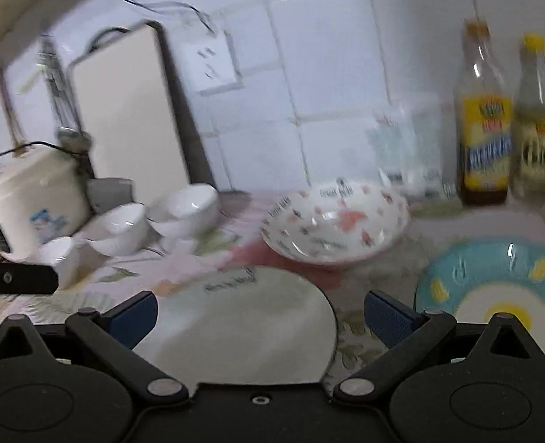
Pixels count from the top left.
Question: Estimate the distance between the camera and the cream plate at (249, 323). Reply in plain English.
Answer: 0.331 metres or so.

Question: Camera-wise, pixel (273, 70) or pixel (449, 6), which is closer? Reply in plain English.
Answer: Pixel (449, 6), I think.

Question: depth of the rice cooker at (31, 201)
Reply in plain English.
Answer: It's 0.532 metres away.

Question: depth check: pixel (288, 50) beyond pixel (466, 258)? True or false?
Answer: true

Question: Pixel (384, 177) is how far from the camera? Reply in plain English.
Answer: That's 0.458 metres.

Question: What's the range from the camera to pixel (232, 340)? Reply in plain English.
Answer: Maybe 0.313 metres.

Question: the depth at pixel (172, 34)? Reply in plain English.
Answer: Maybe 0.474 metres.

